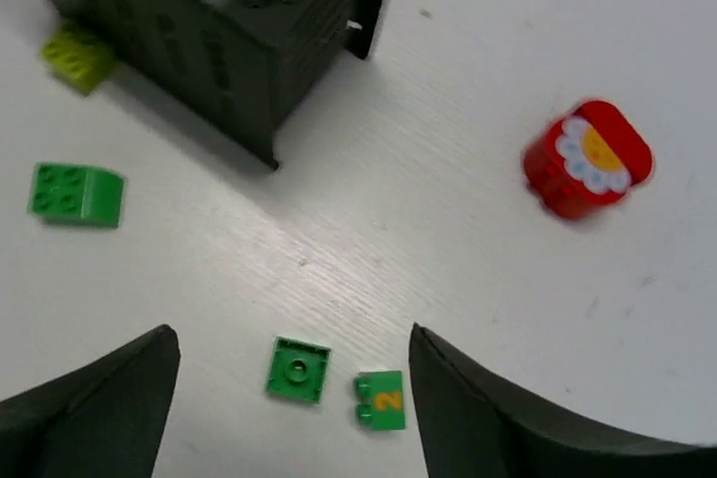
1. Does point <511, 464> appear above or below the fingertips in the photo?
below
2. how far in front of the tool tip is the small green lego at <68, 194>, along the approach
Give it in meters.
0.143 m
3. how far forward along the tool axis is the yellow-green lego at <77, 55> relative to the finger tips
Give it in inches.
8.8 in
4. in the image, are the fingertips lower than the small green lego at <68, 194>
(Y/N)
Y
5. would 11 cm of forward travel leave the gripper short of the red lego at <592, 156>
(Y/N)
Y
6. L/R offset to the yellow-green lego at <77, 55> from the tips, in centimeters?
14.3 cm to the left
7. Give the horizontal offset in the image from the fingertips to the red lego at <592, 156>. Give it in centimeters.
17.4 cm to the right
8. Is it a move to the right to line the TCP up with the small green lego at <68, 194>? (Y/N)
N
